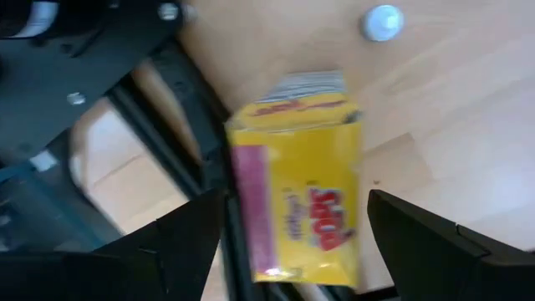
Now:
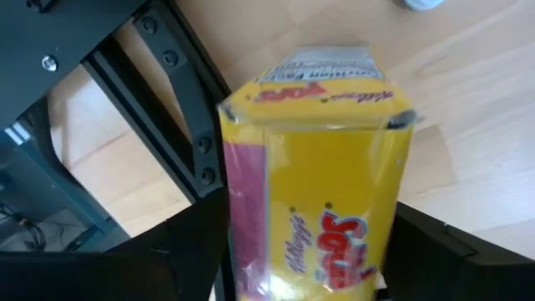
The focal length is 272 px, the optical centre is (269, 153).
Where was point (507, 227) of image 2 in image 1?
[483, 220]
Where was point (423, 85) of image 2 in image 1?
[393, 100]
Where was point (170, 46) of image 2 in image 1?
[181, 78]
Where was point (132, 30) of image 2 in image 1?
[148, 67]
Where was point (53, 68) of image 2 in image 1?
[81, 101]
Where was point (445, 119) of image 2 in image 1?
[415, 127]
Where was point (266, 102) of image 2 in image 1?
[261, 116]
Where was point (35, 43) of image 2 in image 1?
[66, 83]
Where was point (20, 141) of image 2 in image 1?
[45, 168]
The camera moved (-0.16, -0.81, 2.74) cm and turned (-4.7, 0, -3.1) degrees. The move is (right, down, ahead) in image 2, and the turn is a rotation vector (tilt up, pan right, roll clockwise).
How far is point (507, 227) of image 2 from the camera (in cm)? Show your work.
Match in image 1: (483, 220)
Lens distortion: small
With the camera's turn undone = (483, 220) rotated by (4.7, 0, 3.1) degrees = (476, 208)
Shift in x = 476 - 507 = -31 px
Pixels from centre = 476 - 269 = 207 px
Depth = (focal length · move right - pixels from centre · move ahead) / shift = (272 · (-0.16) - 207 · 2.74) / (-31) = (-43.52 - 567.18) / (-31) = -610.7 / (-31) = 19.7 cm
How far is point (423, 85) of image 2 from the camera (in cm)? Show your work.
Match in image 1: (393, 100)
Lens distortion: small
With the camera's turn undone = (393, 100) rotated by (4.7, 0, 3.1) degrees = (399, 83)
Shift in x = 399 - 423 = -24 px
Pixels from centre = 399 - 269 = 130 px
Depth = (focal length · move right - pixels from centre · move ahead) / shift = (272 · (-0.16) - 130 · 2.74) / (-24) = (-43.52 - 356.2) / (-24) = -399.72 / (-24) = 16.7 cm
